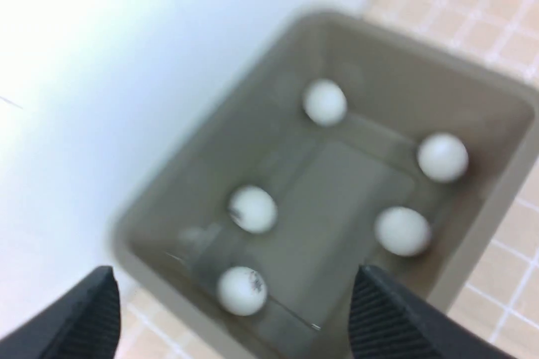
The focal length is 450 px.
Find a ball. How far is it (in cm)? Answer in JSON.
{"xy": [401, 227], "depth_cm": 38.3}
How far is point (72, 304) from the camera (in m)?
0.09
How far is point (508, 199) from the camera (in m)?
0.32
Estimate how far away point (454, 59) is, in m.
0.38
